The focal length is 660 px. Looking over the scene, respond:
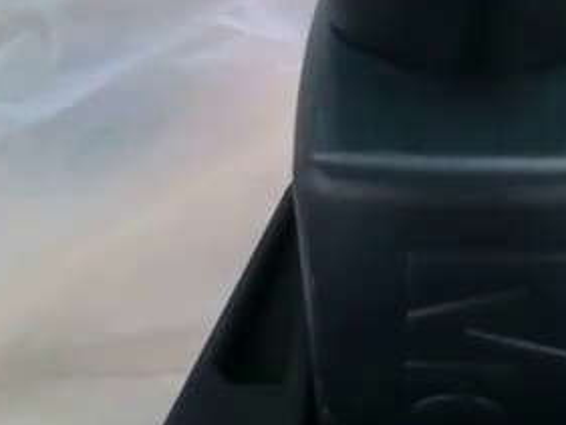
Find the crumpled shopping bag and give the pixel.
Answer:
[15, 152]

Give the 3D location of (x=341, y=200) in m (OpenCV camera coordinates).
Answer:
(0.005, -0.001, 0.054)

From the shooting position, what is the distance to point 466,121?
55mm

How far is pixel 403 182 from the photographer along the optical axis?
5.3cm

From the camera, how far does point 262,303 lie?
0.09 m

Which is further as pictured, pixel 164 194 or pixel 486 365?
pixel 164 194

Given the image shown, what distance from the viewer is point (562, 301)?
5.7cm

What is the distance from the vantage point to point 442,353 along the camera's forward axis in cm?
6.3

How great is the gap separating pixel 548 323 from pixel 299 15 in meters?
0.12

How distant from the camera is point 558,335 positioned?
60mm

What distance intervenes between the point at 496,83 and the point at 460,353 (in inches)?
1.04

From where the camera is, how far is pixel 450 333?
62 millimetres

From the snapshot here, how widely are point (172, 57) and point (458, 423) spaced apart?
0.11 m

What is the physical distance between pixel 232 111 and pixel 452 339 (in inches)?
4.29

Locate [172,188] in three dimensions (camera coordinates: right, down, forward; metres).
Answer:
(-0.024, -0.005, 0.155)

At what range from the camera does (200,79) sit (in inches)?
6.09

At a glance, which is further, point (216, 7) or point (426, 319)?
point (216, 7)
